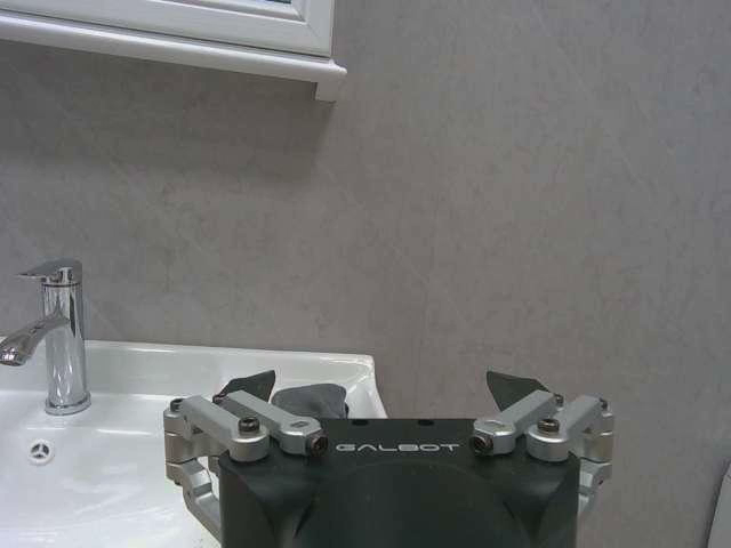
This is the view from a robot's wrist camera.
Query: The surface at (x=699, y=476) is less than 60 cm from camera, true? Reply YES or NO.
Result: NO
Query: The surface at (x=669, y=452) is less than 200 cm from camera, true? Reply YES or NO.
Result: YES
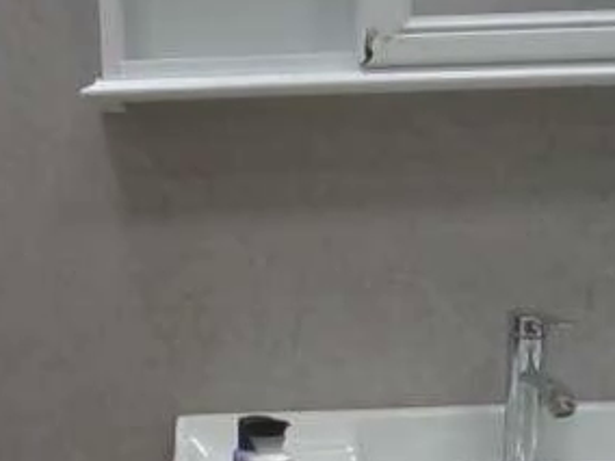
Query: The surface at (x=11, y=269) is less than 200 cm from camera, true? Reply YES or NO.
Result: YES
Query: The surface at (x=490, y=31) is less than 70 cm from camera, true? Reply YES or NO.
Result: NO
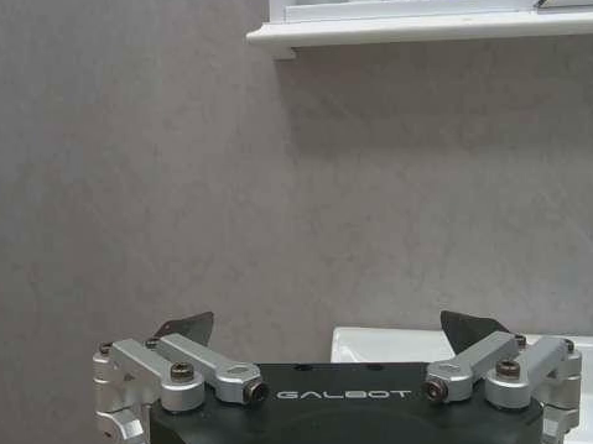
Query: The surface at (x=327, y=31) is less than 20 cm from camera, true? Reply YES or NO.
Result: NO
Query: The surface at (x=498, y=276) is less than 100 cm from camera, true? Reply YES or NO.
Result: YES
